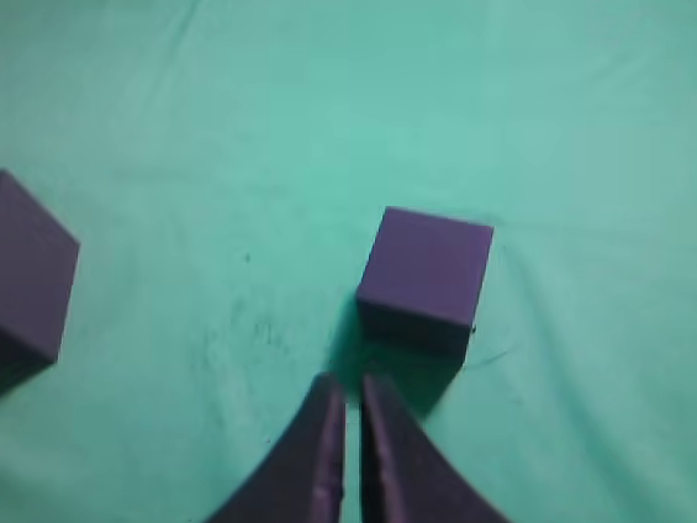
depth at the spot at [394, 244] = 11.5 in
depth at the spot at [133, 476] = 12.1 in
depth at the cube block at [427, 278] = 11.1 in
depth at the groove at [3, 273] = 11.4 in
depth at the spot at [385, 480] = 3.2 in
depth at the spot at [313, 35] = 17.8 in
